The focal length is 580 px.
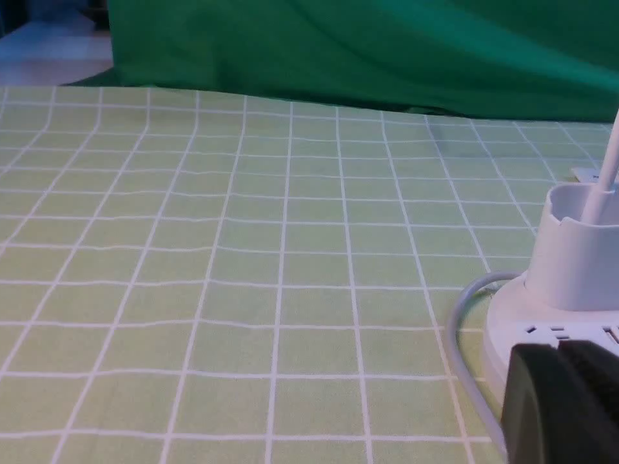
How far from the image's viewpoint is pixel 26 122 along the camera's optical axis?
594 millimetres

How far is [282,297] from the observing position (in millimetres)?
370

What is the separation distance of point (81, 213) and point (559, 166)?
418 mm

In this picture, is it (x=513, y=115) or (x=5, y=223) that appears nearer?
(x=5, y=223)

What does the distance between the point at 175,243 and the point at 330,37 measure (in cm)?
31.1

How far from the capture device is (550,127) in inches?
24.26

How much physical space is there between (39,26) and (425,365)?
88.8 centimetres

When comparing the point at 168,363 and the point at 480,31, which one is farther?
the point at 480,31

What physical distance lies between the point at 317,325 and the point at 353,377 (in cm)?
4.6

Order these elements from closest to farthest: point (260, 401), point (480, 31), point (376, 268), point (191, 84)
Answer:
1. point (260, 401)
2. point (376, 268)
3. point (480, 31)
4. point (191, 84)

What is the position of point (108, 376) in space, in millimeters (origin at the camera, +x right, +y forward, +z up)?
(-106, 313, -76)

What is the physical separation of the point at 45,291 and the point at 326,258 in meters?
0.181

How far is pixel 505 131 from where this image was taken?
607 millimetres

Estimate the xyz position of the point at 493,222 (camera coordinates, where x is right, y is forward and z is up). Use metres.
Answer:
(0.145, 0.453, 0.008)

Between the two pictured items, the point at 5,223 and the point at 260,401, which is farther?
the point at 5,223

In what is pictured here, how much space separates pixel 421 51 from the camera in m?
0.608

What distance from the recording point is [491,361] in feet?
0.992

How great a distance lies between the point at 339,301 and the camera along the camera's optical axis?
367 mm

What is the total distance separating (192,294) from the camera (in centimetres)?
37.2

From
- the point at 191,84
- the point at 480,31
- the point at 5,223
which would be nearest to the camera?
the point at 5,223

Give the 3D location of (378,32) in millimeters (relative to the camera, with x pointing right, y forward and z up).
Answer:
(71, 603, 206)

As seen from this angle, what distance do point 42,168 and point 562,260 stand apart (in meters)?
0.425

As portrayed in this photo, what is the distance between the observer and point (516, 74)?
0.609 m
